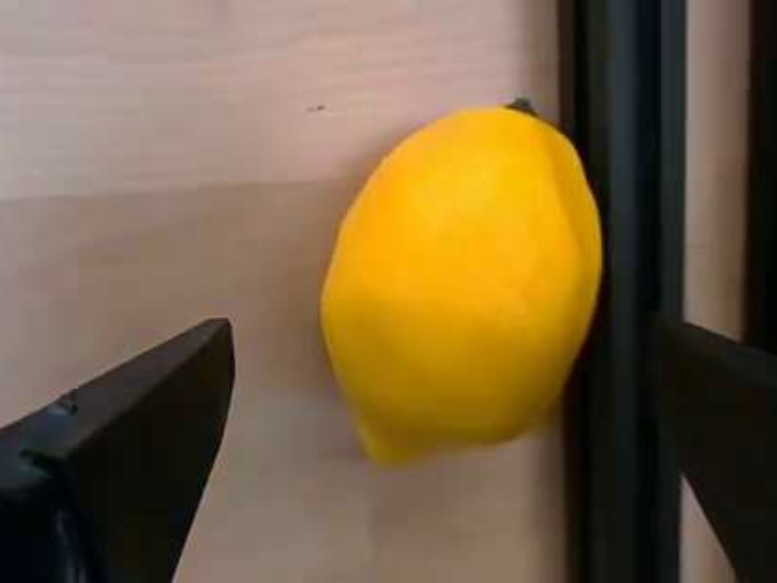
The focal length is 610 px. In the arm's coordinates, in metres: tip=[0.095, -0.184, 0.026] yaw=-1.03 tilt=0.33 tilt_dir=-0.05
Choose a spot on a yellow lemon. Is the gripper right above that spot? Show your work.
Yellow lemon: at (462, 284)
Spot straight below the gripper: (435, 349)
Error right in the picture ≈ 0.003 m
Error up in the picture ≈ 0.012 m
Picture right, in the arm's axes = (cos(yaw), sin(yaw)) = (cos(-1.03), sin(-1.03)) = (0.515, -0.857)
Picture up, in the arm's axes = (-sin(yaw), cos(yaw)) = (0.857, 0.515)
Move = error right · picture right + error up · picture up = 0.003 · (0.515, -0.857) + 0.012 · (0.857, 0.515) = (0.012, 0.004) m
Goal = tip + move = (0.095, -0.184) + (0.012, 0.004) = (0.107, -0.180) m
Length of the move = √(0.012² + 0.004²) = 0.013 m
Lined up (within 0.02 m)? 0.013 < 0.02, so yes
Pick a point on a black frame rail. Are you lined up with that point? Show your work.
Black frame rail: at (613, 133)
Spot straight below the gripper: (435, 349)
Error right in the picture ≈ 0.050 m
Error up in the picture ≈ 0.042 m
Picture right, in the arm's axes = (cos(yaw), sin(yaw)) = (cos(-1.03), sin(-1.03)) = (0.515, -0.857)
Picture up, in the arm's axes = (-sin(yaw), cos(yaw)) = (0.857, 0.515)
Move = error right · picture right + error up · picture up = 0.050 · (0.515, -0.857) + 0.042 · (0.857, 0.515) = (0.062, -0.021) m
Goal = tip + move = (0.095, -0.184) + (0.062, -0.021) = (0.157, -0.205) m
Length of the move = √(0.062² + (-0.021)²) = 0.065 m
Lined up (within 0.02 m)? 0.065 ≥ 0.02, so no
